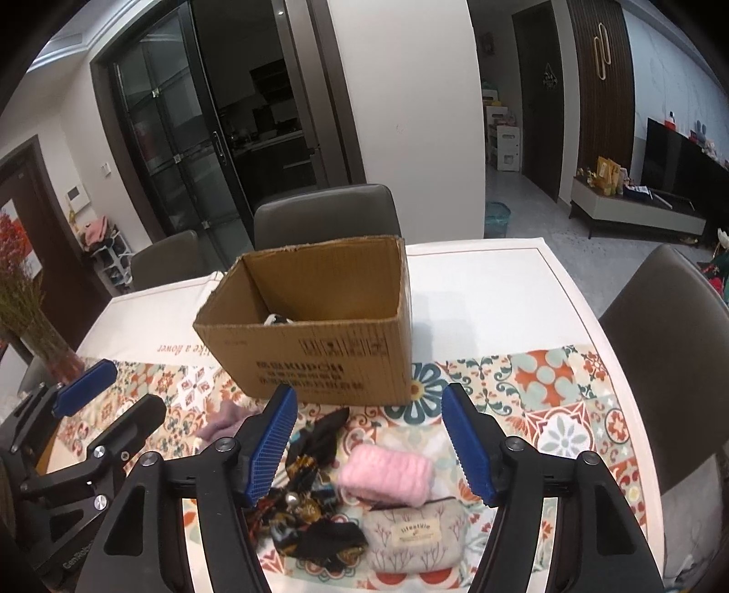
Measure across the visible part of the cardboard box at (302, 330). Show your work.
Real span ≈ 20.0 cm
Endpoints: (300, 245), (304, 401)
Span in the image = √((304 − 300)² + (401 − 245)²) = 156 px
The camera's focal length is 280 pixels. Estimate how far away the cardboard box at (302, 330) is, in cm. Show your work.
Distance = focal length × real span / span in the image = 280 × 20.0 / 156 = 35.9 cm
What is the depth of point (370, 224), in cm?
62.8
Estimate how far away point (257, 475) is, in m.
0.068
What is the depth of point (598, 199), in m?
1.418
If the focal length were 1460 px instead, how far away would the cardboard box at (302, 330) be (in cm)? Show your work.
Distance = focal length × real span / span in the image = 1460 × 20.0 / 156 = 187.2 cm
